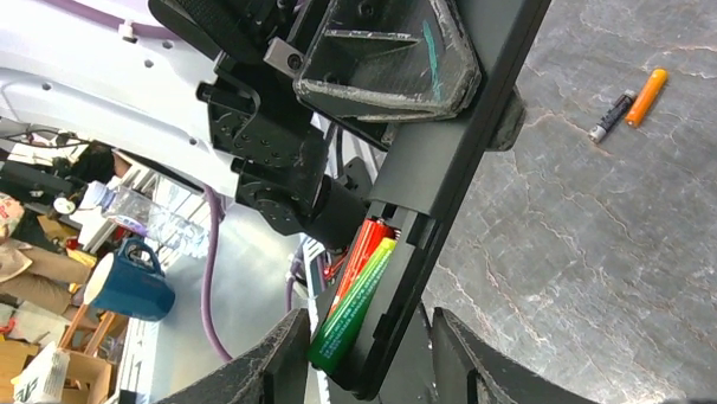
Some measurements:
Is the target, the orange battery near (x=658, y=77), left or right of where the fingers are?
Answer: right
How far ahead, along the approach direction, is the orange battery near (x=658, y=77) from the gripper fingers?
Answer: approximately 22.4 centimeters
